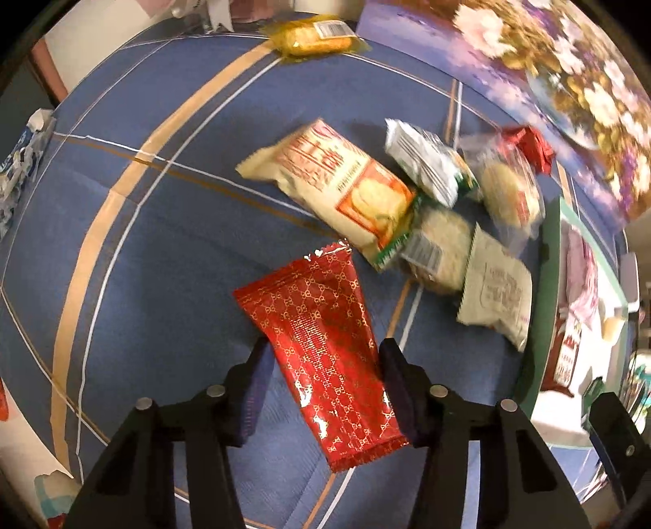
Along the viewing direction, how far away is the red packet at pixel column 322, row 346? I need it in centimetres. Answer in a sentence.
Relative to the camera, the red packet at pixel column 322, row 346 sits at a depth of 10.8 cm.

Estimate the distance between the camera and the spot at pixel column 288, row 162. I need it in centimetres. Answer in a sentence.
The camera sees the spot at pixel column 288, row 162 at a depth of 12.0 cm.

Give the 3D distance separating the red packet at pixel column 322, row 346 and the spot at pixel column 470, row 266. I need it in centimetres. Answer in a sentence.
In the real scene, the red packet at pixel column 322, row 346 and the spot at pixel column 470, row 266 are separated by 10.1 cm, point to point.

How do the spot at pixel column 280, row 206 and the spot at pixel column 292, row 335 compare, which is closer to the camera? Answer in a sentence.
When the spot at pixel column 280, row 206 and the spot at pixel column 292, row 335 are compared by distance to the camera, the closer is the spot at pixel column 292, row 335.

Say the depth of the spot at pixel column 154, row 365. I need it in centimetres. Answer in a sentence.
The distance from the camera to the spot at pixel column 154, row 365 is 12.1 cm.

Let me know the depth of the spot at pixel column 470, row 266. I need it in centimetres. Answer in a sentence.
In this image, the depth of the spot at pixel column 470, row 266 is roughly 13.4 cm.

